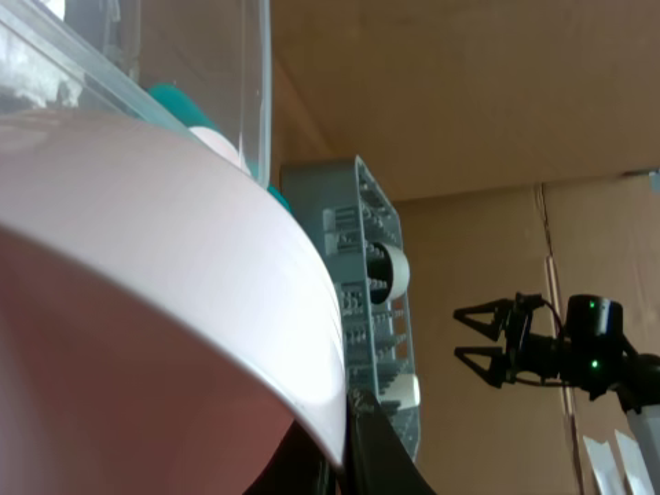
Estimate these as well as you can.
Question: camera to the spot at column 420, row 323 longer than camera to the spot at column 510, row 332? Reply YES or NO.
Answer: YES

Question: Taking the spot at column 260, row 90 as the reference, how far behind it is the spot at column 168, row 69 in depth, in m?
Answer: Approximately 0.093 m.

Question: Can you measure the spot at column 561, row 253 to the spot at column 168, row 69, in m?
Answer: Roughly 1.034 m.

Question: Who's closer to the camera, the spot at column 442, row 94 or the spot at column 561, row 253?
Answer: The nearer one is the spot at column 442, row 94.

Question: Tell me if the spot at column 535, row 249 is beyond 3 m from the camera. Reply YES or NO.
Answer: NO

